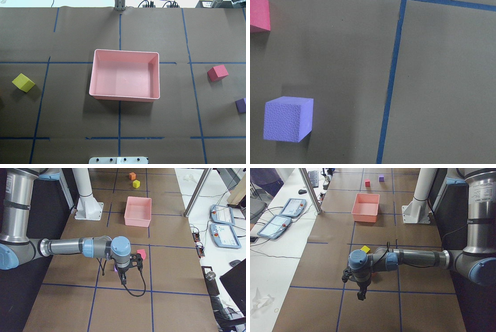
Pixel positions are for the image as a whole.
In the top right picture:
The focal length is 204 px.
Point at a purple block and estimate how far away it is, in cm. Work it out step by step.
Position in the image: (288, 119)
Edges: (264, 117), (312, 121)
Size in pixels = sqrt((312 - 264)^2 + (121 - 117)^2) = 48 px
True size ≈ 8.3 cm
Depth = focal length * true size / size in pixels = 204 * 8.3 / 48 = 35.3 cm
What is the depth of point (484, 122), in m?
0.373
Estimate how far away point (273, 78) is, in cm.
39.4
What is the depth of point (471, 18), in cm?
37.5
